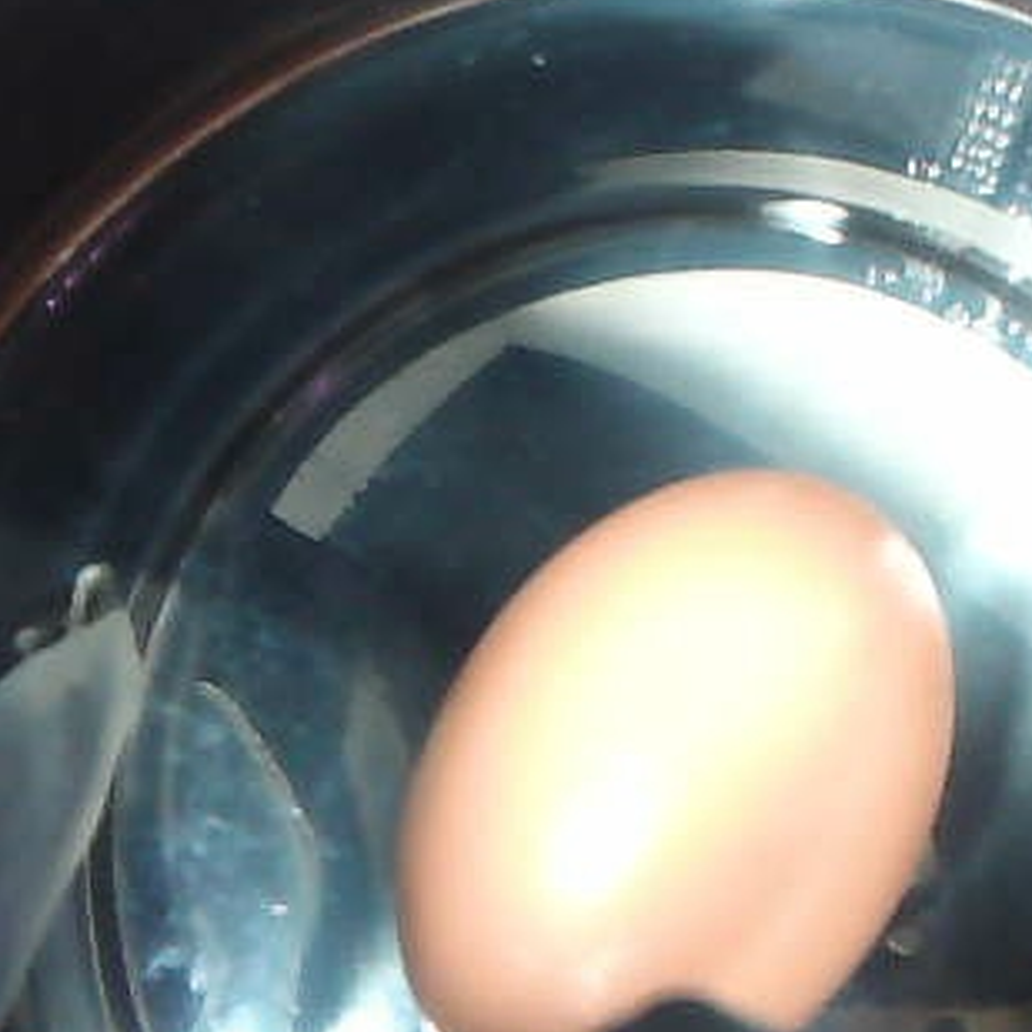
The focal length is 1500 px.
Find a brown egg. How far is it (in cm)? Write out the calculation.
Pixel: (686, 779)
Endpoints: (455, 684), (894, 903)
Size in the image = √((894 − 455)² + (903 − 684)²) = 491 px
True size ≈ 4.0 cm
Distance = focal length × true size ÷ size in the image = 1500 × 4.0 ÷ 491 = 12.2 cm
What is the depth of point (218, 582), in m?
0.170
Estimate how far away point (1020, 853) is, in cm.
16.3
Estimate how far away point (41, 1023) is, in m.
0.153
